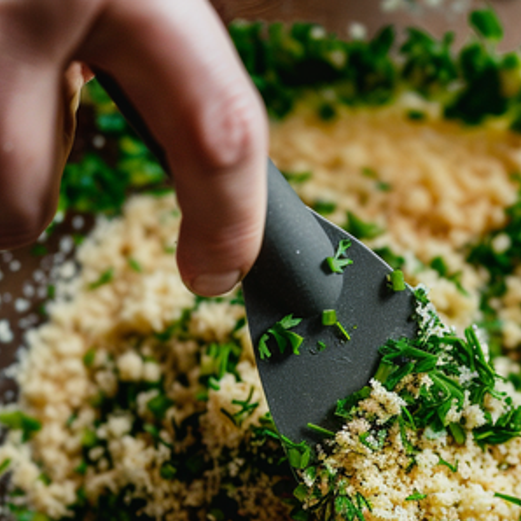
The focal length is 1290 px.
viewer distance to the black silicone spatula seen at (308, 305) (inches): 13
